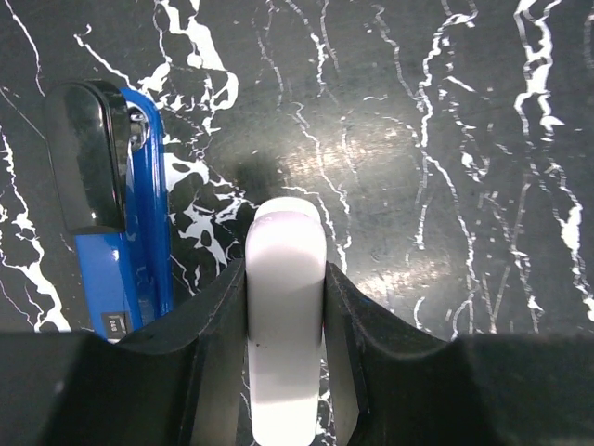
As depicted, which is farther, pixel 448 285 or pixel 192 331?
pixel 448 285

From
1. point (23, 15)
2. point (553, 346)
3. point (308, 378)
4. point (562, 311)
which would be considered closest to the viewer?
point (553, 346)

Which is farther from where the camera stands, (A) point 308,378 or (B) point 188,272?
(B) point 188,272

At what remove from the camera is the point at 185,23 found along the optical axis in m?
0.198

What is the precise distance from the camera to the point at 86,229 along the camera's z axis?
0.509 feet

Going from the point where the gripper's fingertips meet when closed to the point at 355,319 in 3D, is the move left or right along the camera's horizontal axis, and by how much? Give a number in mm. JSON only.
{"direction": "right", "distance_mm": 17}

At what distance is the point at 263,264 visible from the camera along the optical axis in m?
0.124

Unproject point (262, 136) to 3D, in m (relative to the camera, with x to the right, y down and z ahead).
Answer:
(-0.016, -0.051, 0.208)

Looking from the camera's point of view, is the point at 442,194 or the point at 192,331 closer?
the point at 192,331

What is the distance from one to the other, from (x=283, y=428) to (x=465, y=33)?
0.230m

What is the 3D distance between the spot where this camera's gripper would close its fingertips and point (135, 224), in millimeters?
79

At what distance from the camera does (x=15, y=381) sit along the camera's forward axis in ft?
0.102

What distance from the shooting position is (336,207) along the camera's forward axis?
216 millimetres

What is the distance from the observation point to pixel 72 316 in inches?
8.35

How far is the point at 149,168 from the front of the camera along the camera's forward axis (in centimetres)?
20.0

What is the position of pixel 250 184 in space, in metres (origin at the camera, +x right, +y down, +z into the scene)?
(-0.023, -0.024, 0.211)

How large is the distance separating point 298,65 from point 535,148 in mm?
153

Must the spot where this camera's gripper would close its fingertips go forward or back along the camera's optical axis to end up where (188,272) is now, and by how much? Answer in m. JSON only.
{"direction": "forward", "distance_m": 0.065}

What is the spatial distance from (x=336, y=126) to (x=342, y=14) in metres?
0.062

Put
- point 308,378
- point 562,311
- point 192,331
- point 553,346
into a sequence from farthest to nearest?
point 562,311 → point 308,378 → point 192,331 → point 553,346

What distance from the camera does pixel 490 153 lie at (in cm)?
21.9

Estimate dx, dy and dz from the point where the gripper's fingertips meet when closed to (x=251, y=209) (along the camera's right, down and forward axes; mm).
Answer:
(-21, -28, 63)

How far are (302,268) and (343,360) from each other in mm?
46

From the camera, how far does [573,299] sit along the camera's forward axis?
0.772ft

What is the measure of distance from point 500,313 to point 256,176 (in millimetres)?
178

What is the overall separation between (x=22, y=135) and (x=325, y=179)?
0.171 meters

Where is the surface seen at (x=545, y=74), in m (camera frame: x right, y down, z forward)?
(0.154, -0.091, 0.216)
